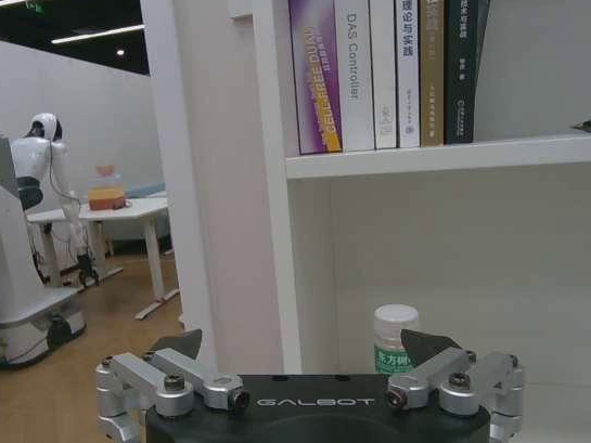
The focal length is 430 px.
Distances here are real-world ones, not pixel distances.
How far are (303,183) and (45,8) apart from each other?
670.4 centimetres

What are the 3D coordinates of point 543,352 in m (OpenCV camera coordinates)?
(0.342, 0.181, 0.587)

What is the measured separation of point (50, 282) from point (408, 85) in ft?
11.130

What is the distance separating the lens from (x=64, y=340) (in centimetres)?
247.2

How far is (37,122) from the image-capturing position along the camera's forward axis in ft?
8.482

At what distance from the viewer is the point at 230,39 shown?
608 millimetres

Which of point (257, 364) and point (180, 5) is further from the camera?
point (257, 364)

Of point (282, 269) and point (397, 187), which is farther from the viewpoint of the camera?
point (397, 187)

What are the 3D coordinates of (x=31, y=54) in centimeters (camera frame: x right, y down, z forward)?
(-230.3, -146.0, 367.2)

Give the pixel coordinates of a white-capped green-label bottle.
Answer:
(395,341)

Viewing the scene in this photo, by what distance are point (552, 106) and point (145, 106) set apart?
17.099 ft

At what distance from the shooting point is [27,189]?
2.378 metres

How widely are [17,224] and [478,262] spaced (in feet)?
7.927

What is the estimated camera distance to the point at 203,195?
2.181 ft

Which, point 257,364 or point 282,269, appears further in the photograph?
point 257,364

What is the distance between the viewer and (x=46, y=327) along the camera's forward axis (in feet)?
7.681

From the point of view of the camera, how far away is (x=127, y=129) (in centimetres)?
477.1

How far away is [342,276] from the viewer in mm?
634
